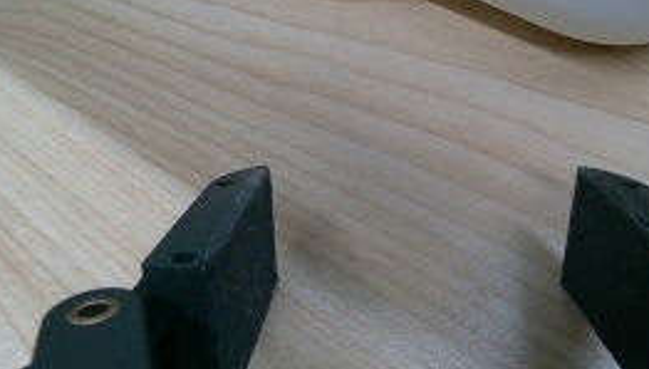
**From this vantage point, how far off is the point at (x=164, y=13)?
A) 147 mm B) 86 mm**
A

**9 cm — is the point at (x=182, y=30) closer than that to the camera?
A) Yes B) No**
B

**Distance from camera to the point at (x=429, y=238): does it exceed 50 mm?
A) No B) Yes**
B

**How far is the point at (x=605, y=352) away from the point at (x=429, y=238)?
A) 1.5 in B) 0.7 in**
A

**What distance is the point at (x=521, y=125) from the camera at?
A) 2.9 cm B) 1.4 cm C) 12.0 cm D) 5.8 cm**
C

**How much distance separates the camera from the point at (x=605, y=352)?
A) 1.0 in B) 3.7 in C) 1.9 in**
B

